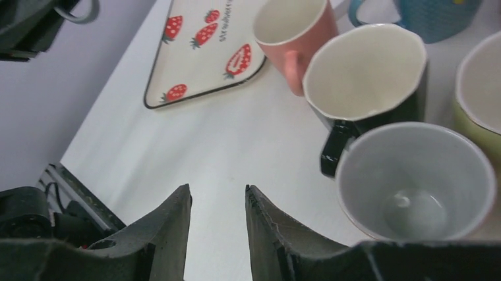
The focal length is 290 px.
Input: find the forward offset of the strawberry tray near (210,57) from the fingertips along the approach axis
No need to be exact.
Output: 15 inches
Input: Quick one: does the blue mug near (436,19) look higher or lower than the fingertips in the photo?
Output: Higher
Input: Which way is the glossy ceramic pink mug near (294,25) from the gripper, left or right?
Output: Right
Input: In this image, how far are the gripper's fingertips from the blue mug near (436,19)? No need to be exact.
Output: 11 inches
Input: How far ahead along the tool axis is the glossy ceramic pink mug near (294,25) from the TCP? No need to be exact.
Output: 9 inches
